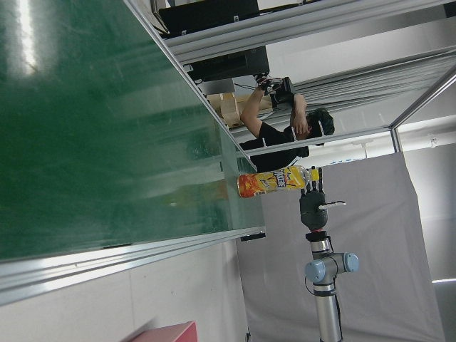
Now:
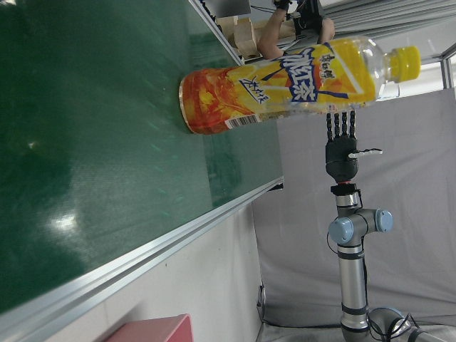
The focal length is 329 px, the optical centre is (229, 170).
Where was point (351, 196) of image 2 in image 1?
[323, 242]
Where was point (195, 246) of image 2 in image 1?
[192, 282]
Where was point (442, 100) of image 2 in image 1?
[394, 161]
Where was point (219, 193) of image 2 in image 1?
[221, 222]
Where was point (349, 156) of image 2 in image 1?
[319, 207]
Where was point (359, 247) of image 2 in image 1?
[331, 285]
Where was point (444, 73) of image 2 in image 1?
[394, 140]
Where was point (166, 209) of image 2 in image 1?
[197, 220]
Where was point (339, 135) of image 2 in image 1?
[310, 190]
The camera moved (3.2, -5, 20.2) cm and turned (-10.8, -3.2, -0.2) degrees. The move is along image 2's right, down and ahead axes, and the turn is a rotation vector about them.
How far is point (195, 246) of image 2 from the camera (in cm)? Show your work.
Same point in image 1: (192, 282)
Lens distortion: small
Without the rotation = (192, 282) rotated by (10.8, 3.2, 0.2) degrees = (212, 216)
Shift in y = 216 − 246 = -30 px
Pixels from centre = 216 − 170 = 46 px
Depth = (focal length × move down − pixels from centre × move ahead) ÷ shift = (329 × (-5) − 46 × 20.2) ÷ (-30) = (-1645 − 929.2) ÷ (-30) = -2574.2 ÷ (-30) = 85.8 cm
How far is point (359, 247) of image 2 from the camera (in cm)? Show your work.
Same point in image 1: (331, 285)
Lens distortion: small
Without the rotation = (331, 285) rotated by (10.8, 3.2, 0.2) degrees = (346, 221)
Shift in y = 221 − 247 = -26 px
Pixels from centre = 221 − 170 = 51 px
Depth = (focal length × move down − pixels from centre × move ahead) ÷ shift = (329 × (-5) − 51 × 20.2) ÷ (-26) = (-1645 − 1030.2) ÷ (-26) = -2675.2 ÷ (-26) = 102.9 cm
